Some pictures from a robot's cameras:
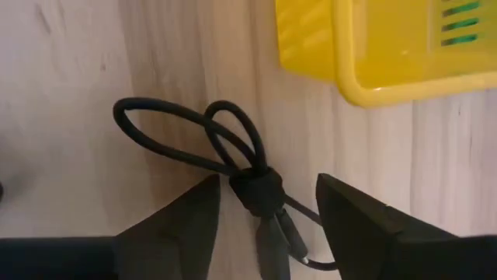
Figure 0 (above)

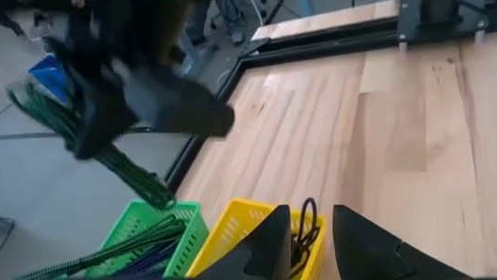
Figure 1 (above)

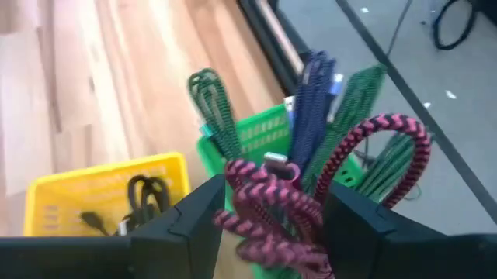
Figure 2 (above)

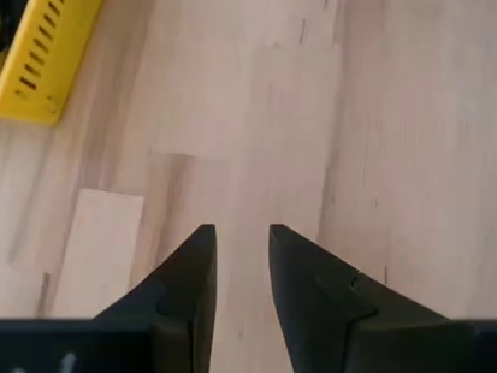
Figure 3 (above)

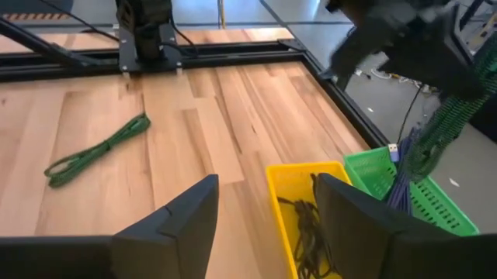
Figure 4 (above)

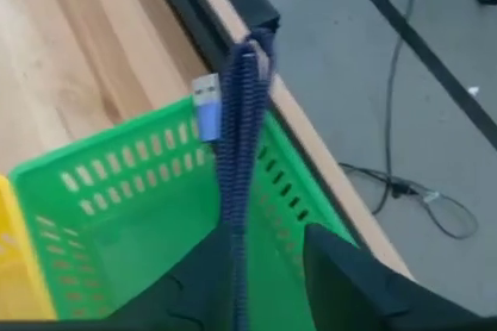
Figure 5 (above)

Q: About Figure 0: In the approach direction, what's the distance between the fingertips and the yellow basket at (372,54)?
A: approx. 36 millimeters
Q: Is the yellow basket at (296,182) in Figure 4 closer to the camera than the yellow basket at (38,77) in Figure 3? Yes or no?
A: no
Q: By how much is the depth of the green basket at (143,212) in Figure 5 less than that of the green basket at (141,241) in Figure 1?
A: 117 millimeters
